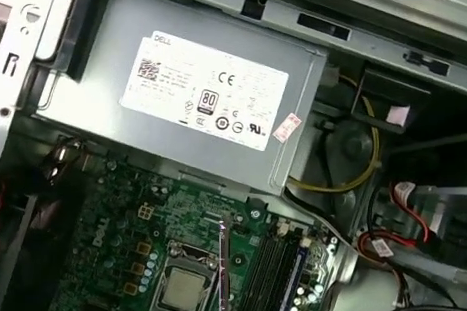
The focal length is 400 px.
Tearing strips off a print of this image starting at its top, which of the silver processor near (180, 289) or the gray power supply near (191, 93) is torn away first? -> The gray power supply.
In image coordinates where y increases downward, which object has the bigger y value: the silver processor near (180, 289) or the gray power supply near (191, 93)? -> The silver processor.
